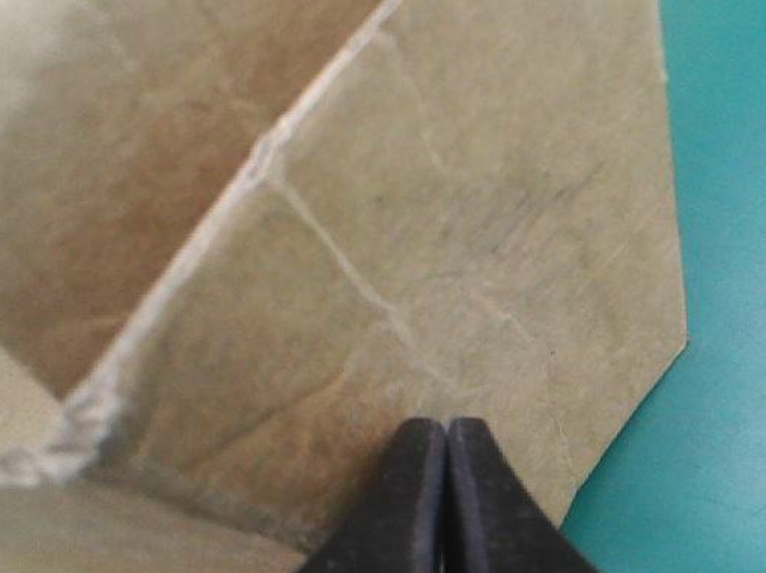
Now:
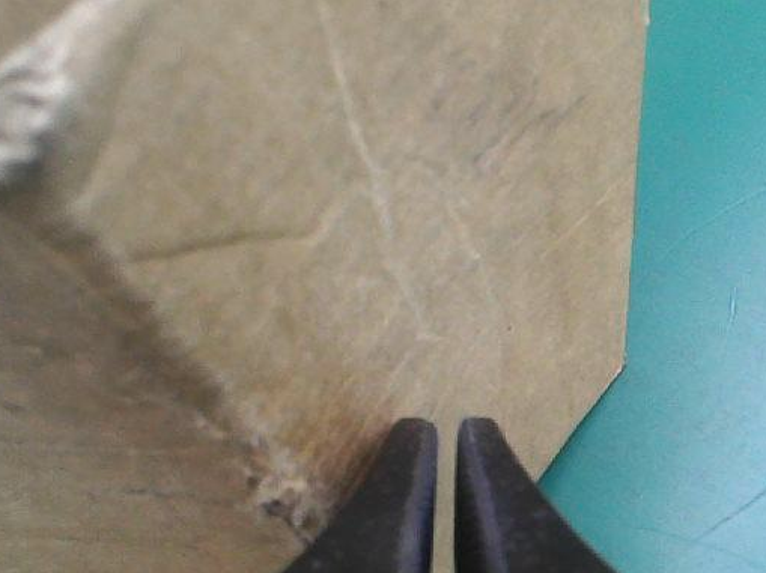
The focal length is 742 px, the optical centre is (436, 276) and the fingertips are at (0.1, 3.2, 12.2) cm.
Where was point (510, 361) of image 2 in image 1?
[558, 377]
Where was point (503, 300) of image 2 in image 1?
[542, 335]
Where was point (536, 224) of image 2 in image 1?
[568, 270]
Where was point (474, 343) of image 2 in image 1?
[516, 378]
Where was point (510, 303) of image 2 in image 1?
[551, 334]
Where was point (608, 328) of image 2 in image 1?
[665, 319]
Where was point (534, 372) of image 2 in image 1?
[586, 377]
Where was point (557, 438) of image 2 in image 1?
[618, 419]
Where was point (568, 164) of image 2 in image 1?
[594, 216]
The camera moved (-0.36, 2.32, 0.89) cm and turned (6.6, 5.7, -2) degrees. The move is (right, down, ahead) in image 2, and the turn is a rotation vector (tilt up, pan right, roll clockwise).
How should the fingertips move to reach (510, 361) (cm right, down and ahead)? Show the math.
In image 1: (558, 377)
Lens distortion: small
With the camera's turn undone = (558, 377) rotated by (-6.6, -5.7, 2) degrees = (480, 467)
Shift in y = 467 − 361 = 106 px
Pixels from centre = 467 − 276 = 191 px
Depth = (focal length × move down − pixels from centre × move ahead) ÷ shift = (742 × 2.32 − 191 × 0.89) ÷ 106 = (1721.44 − 169.99) ÷ 106 = 1551.45 ÷ 106 = 14.6 cm
Right of the camera = (x − centre x) × depth ÷ focal length = (510 − 436) × 14.6 ÷ 742 = 1.5 cm
Down from the camera = (y − centre y) × depth ÷ focal length = (361 − 276) × 14.6 ÷ 742 = 1.7 cm
From the fingertips = (right, down, depth) − fingertips = (1.5, 1.7, 14.6) − (0.1, 3.2, 12.2) = (1.4, -1.5, 2.4) cm
Is that point where the fingertips would close? no
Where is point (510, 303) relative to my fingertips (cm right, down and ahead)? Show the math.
In image 1: (551, 334)
Lens distortion: small
With the camera's turn undone = (551, 334) rotated by (-6.6, -5.7, 2) degrees = (474, 423)
Shift in y = 423 − 303 = 120 px
Pixels from centre = 423 − 276 = 147 px
Depth = (focal length × move down − pixels from centre × move ahead) ÷ shift = (742 × 2.32 − 147 × 0.89) ÷ 120 = (1721.44 − 130.83) ÷ 120 = 1590.61 ÷ 120 = 13.3 cm
Right of the camera = (x − centre x) × depth ÷ focal length = (510 − 436) × 13.3 ÷ 742 = 1.3 cm
Down from the camera = (y − centre y) × depth ÷ focal length = (303 − 276) × 13.3 ÷ 742 = 0.5 cm
From the fingertips = (right, down, depth) − fingertips = (1.3, 0.5, 13.3) − (0.1, 3.2, 12.2) = (1.2, -2.7, 1.1) cm
Is that point where the fingertips would close? no
